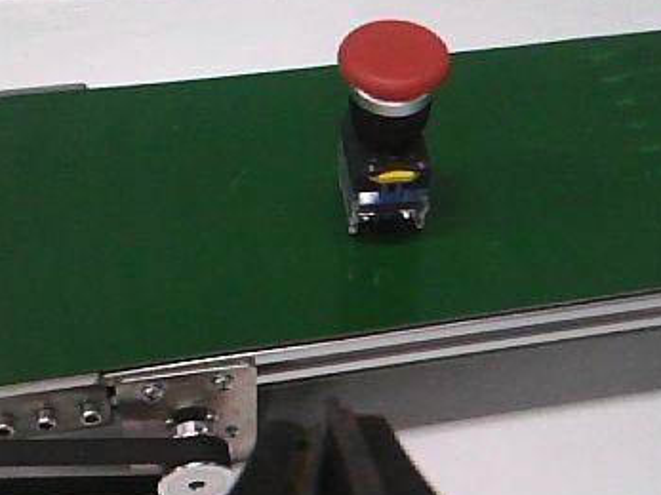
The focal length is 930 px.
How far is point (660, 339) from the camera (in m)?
0.417
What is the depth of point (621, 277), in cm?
35.0
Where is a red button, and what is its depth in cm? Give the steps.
Pixel: (391, 59)
Endpoints: (340, 59), (450, 59)
Apparent size = 450 - 340 = 110 px
Actual size ≈ 3.6 cm
Distance from the camera = focal length × actual size / apparent size = 930 × 3.6 / 110 = 30.4 cm
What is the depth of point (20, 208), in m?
0.366
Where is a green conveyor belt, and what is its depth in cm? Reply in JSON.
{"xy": [82, 231], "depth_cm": 36.0}
